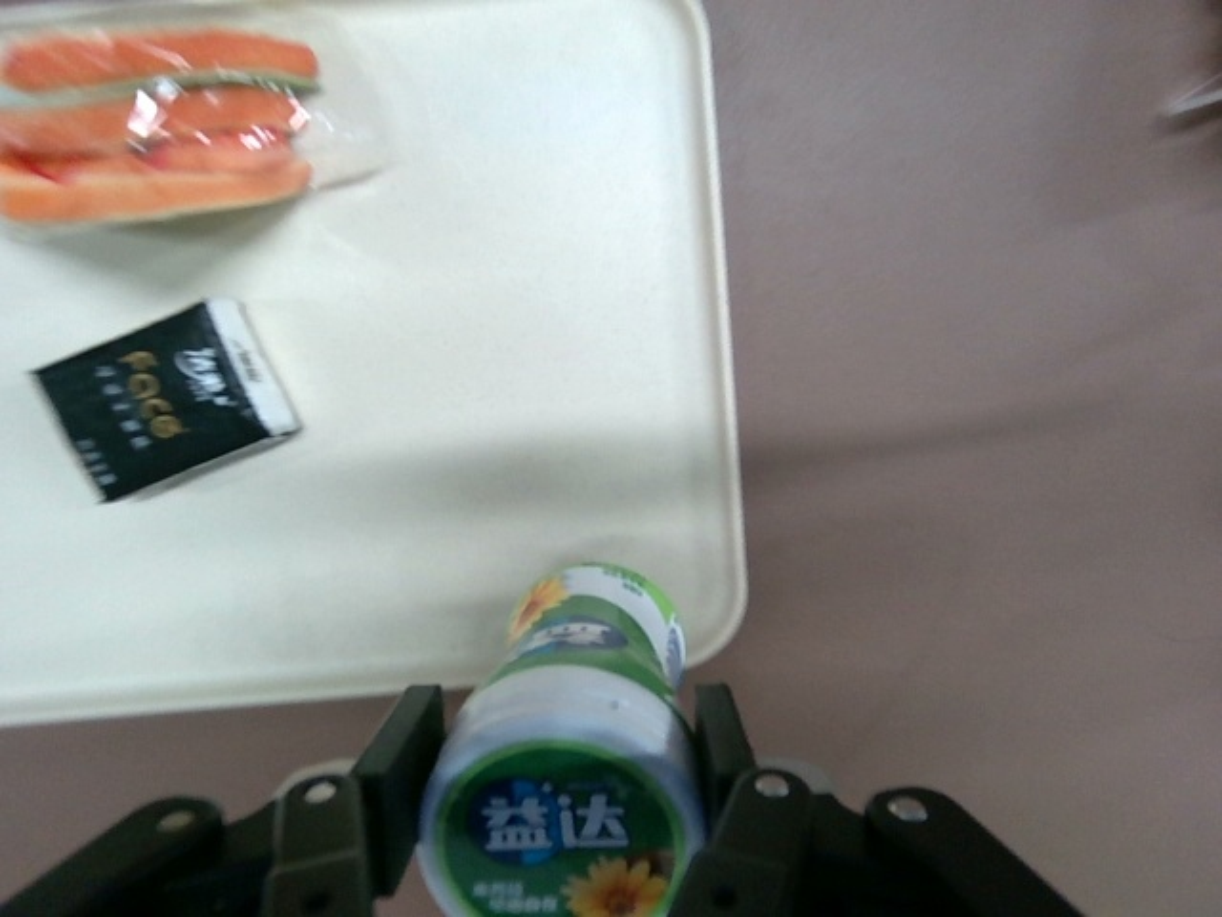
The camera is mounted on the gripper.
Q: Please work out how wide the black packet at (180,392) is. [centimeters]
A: 5.2 cm wide.
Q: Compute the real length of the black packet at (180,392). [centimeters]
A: close to 7.4 cm
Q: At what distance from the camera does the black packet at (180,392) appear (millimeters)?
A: It's 263 mm away.
